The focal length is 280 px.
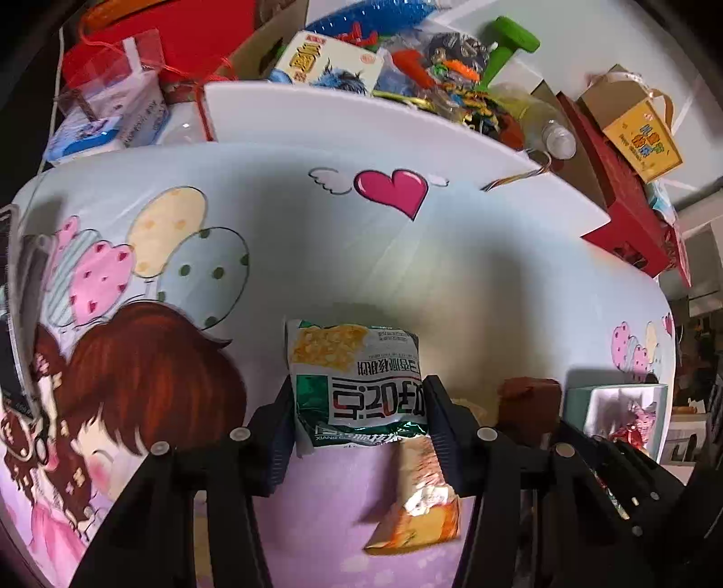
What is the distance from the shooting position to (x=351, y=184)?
0.17m

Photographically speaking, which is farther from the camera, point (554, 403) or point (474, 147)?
point (474, 147)

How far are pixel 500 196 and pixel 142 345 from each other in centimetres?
29.5

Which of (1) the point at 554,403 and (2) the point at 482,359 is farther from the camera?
(2) the point at 482,359

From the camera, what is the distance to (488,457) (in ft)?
0.22

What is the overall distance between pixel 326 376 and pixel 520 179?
8.75 inches

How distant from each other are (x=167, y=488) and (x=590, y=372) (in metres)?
0.32

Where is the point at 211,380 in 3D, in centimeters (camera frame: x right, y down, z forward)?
(-8.1, 3.8, 13.2)

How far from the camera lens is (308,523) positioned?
0.13 metres

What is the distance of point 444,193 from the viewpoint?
19.2 centimetres

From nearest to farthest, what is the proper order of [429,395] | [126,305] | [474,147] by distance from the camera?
[429,395], [126,305], [474,147]

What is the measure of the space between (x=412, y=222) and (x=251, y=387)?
0.14m

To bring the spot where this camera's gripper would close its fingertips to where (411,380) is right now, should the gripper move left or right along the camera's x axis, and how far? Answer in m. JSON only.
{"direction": "right", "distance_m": 0.022}

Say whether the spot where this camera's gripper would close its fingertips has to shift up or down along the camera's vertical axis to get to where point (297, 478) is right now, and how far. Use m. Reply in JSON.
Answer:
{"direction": "down", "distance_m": 0.060}

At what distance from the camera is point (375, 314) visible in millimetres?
161

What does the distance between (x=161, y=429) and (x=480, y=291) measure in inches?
8.77

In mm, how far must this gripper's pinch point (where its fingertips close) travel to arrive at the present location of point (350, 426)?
33

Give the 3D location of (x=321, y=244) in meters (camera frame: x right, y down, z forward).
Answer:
(-0.023, -0.039, 0.160)

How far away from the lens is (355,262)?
0.536 feet

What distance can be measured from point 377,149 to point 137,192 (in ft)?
0.60

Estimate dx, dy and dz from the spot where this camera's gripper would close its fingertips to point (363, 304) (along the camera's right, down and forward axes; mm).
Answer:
(2, -39, 30)

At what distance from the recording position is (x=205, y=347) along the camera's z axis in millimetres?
135

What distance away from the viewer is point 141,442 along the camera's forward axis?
113mm

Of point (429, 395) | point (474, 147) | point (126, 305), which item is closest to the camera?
point (429, 395)

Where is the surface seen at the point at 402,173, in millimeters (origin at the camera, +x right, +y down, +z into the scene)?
(31, -102, 187)

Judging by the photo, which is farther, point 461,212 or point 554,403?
point 461,212

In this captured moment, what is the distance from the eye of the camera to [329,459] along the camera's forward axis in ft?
0.46
